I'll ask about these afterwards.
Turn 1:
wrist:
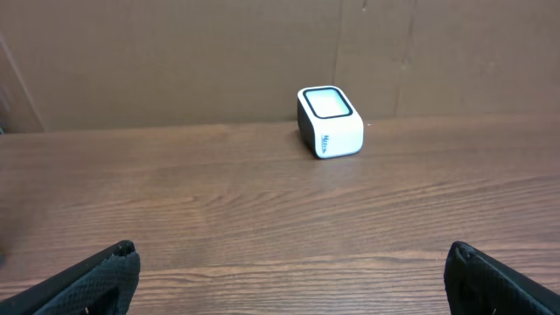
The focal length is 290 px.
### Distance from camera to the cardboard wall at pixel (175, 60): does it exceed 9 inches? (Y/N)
Y.

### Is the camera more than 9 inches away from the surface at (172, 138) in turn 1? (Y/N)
Y.

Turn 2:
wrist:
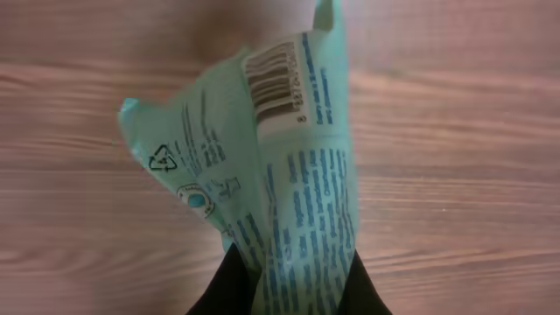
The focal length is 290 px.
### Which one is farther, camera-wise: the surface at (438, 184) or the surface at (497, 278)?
surface at (497, 278)

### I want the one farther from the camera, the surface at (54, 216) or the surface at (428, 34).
surface at (54, 216)

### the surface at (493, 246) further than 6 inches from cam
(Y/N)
Y.

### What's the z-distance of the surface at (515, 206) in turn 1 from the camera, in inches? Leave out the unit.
14.6

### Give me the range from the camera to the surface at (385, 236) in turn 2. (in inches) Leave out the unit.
9.9

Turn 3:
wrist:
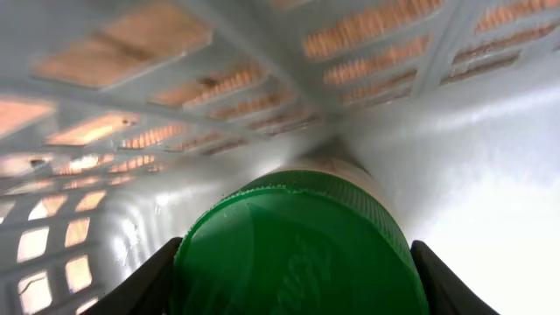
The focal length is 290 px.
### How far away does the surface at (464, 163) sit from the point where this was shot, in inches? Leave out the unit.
4.9

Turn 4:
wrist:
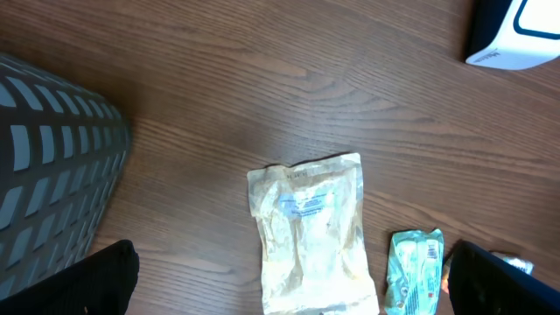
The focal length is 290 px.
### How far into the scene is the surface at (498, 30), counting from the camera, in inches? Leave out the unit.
12.5

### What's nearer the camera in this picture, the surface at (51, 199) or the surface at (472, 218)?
surface at (51, 199)

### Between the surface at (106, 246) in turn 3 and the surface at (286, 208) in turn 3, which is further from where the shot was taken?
surface at (106, 246) in turn 3

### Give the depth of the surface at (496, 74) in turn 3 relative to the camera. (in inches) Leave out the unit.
4.3

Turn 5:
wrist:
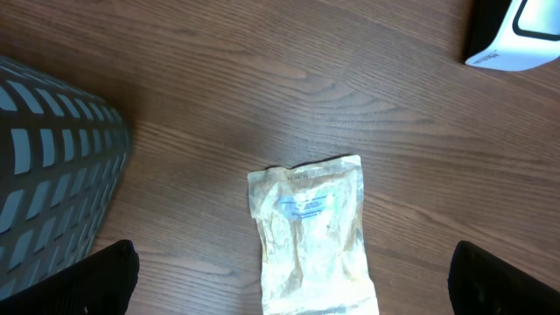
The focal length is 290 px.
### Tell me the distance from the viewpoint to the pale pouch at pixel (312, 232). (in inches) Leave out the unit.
14.3

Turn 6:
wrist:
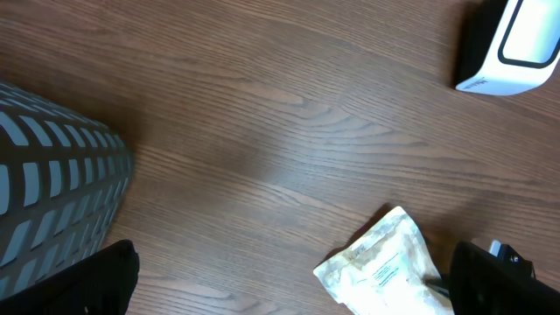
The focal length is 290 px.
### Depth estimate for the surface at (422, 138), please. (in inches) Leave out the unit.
15.6

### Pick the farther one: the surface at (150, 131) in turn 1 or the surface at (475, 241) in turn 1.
surface at (150, 131) in turn 1

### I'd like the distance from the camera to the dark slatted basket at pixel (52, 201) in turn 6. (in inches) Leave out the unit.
7.1

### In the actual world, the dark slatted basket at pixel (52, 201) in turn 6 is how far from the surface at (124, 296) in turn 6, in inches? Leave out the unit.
5.2

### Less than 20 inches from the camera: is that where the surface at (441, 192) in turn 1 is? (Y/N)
Y.

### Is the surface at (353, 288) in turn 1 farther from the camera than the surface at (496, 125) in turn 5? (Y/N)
N.

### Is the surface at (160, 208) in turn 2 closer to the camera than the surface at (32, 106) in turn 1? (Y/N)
Y.

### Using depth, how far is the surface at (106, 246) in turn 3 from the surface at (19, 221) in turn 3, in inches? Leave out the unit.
2.3

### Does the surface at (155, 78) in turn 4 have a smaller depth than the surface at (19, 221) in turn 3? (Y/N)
N.

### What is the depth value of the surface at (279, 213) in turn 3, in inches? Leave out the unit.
2.8

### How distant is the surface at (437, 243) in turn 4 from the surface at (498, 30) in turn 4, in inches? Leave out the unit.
10.8

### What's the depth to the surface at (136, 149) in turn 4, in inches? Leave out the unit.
14.2

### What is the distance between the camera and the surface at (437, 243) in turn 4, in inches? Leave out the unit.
15.4

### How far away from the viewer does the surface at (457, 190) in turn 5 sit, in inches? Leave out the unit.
15.9

